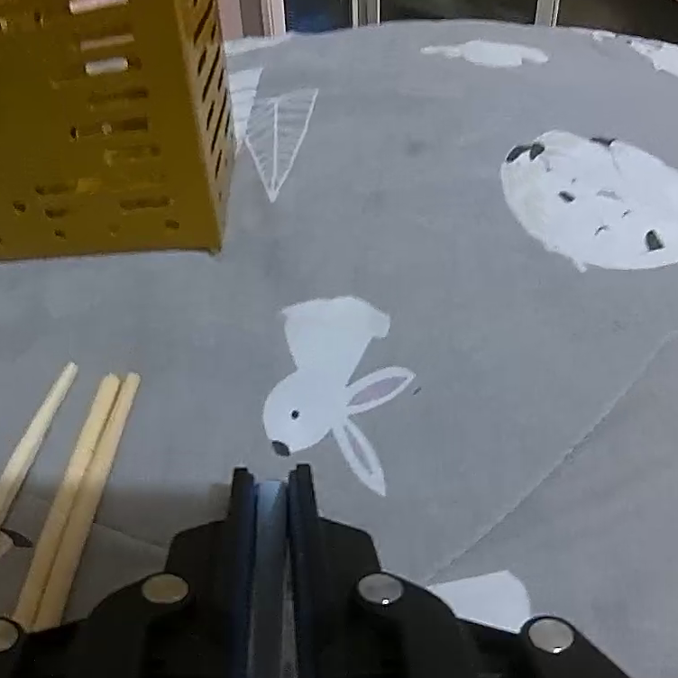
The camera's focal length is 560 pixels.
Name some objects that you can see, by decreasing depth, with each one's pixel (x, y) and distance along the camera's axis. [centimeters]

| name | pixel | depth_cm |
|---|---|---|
| wooden chopstick | [75, 535] | 13.1 |
| wooden chopstick | [46, 547] | 13.0 |

